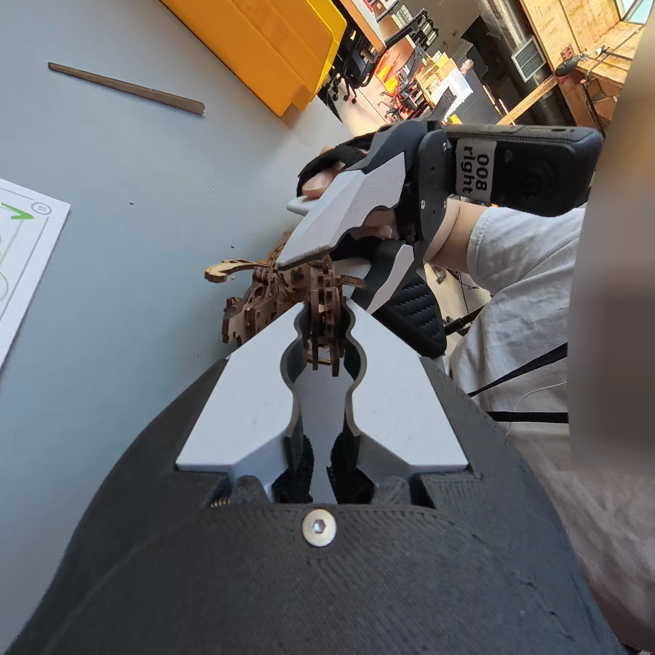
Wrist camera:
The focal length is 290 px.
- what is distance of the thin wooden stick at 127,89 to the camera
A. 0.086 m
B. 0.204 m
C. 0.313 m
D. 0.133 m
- B. 0.204 m
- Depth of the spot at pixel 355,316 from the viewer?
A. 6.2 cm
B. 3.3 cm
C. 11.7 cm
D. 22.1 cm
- C. 11.7 cm
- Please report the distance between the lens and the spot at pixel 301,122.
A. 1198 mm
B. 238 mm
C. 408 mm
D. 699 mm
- C. 408 mm
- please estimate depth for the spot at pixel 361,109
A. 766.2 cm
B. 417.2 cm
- B. 417.2 cm
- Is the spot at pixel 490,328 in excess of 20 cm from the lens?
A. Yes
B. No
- A. Yes
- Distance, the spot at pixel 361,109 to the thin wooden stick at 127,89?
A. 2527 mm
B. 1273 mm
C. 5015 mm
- C. 5015 mm
